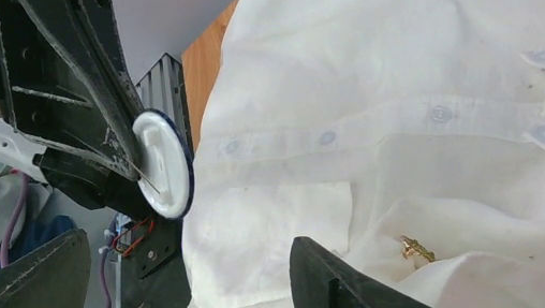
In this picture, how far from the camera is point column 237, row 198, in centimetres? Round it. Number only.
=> 36
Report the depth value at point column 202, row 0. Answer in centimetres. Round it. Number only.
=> 73
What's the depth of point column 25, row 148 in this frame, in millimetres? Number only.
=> 442
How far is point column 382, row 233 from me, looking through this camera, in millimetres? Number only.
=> 245
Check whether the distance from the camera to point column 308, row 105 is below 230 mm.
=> no
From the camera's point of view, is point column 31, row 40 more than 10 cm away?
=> yes
